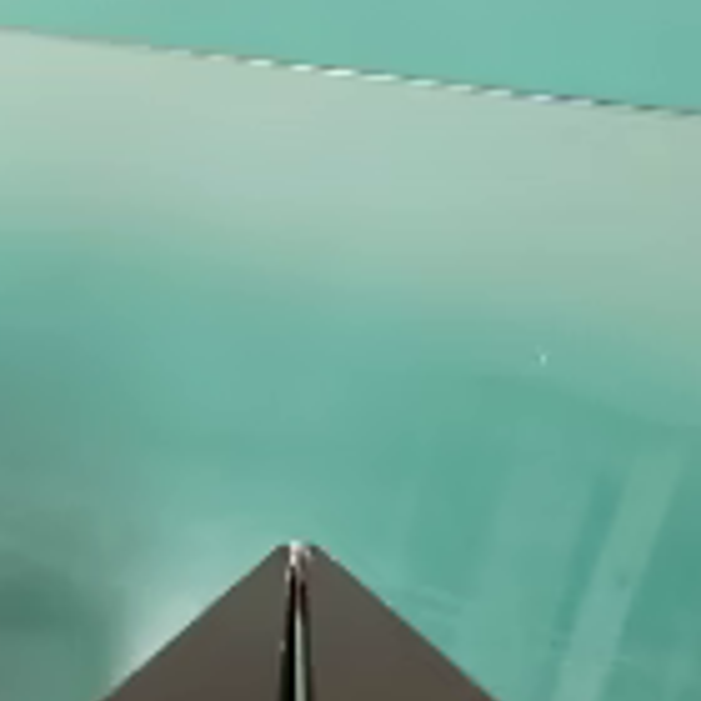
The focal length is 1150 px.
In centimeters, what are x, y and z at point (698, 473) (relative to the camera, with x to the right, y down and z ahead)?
(15.2, 5.5, 52.2)

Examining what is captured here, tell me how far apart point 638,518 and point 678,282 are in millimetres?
121

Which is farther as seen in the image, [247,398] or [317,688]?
[247,398]

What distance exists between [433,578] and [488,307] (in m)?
0.139

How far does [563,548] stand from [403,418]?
9.6 centimetres

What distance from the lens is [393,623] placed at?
13.6cm

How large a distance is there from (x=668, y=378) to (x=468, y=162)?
0.158m

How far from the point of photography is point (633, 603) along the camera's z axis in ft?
1.646

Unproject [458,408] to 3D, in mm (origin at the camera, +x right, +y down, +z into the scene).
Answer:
(51, 28, 551)

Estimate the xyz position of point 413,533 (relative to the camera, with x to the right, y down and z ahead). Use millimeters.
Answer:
(29, 84, 528)

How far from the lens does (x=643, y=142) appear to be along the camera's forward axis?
610 millimetres

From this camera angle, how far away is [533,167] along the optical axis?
61.2cm

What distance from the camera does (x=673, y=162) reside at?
1.975ft

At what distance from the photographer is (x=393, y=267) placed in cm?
59.2

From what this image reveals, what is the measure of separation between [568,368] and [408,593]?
132 mm

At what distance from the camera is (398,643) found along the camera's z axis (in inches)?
5.11

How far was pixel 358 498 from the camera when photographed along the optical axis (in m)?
0.537

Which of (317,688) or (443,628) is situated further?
(443,628)

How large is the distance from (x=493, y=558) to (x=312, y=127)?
263 millimetres

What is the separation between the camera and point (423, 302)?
0.579 metres
